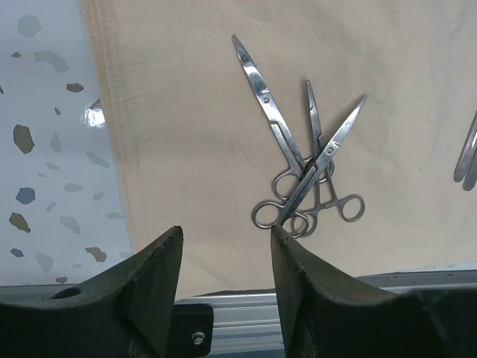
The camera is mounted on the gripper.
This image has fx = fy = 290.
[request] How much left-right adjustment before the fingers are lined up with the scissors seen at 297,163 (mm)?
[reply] 53 mm right.
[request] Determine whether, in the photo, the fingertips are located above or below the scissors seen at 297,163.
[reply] In the photo, the fingertips are below the scissors seen at 297,163.
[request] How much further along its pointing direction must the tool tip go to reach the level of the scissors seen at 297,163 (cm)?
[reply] Around 8.8 cm to go.
